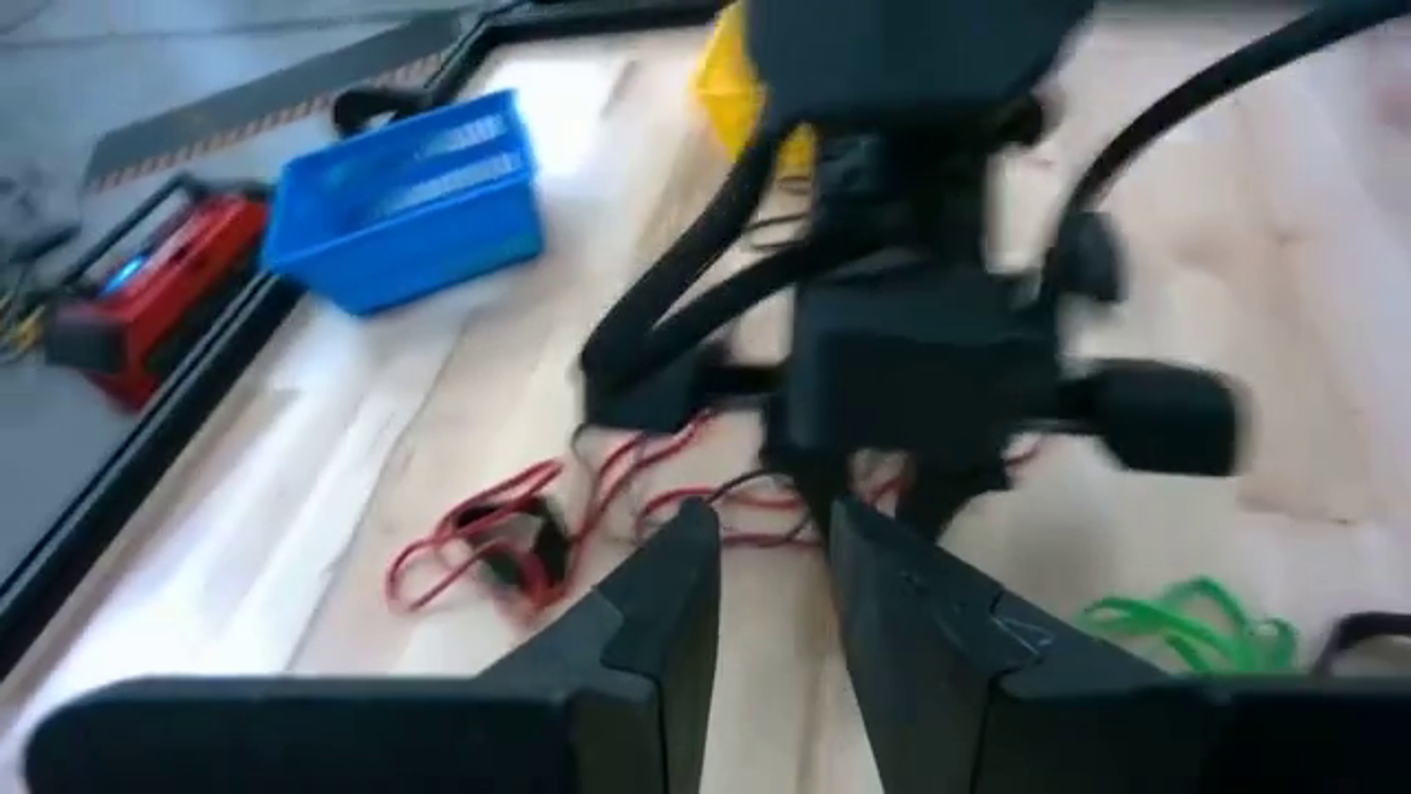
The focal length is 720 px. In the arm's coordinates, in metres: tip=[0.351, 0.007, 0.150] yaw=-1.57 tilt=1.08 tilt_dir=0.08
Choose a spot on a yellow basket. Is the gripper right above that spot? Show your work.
Yellow basket: at (728, 102)
Spot straight below the gripper: (824, 785)
Gap right in the image ≈ -0.015 m
Gap up in the image ≈ 0.334 m
Image right, in the arm's axes = (cos(yaw), sin(yaw)) = (cos(-1.57), sin(-1.57)) = (0.001, -1.000)
Image up, in the arm's axes = (-sin(yaw), cos(yaw)) = (1.000, 0.001)
Move = gap right × image right + gap up × image up = -0.015 × (0.001, -1.000) + 0.334 × (1.000, 0.001) = (0.334, 0.015) m
New position = tip + move = (0.351, 0.007) + (0.334, 0.015) = (0.685, 0.022) m
Distance to move = √(0.334² + 0.015²) = 0.334 m
Lined up (within 0.02 m)? 0.334 ≥ 0.02, so no
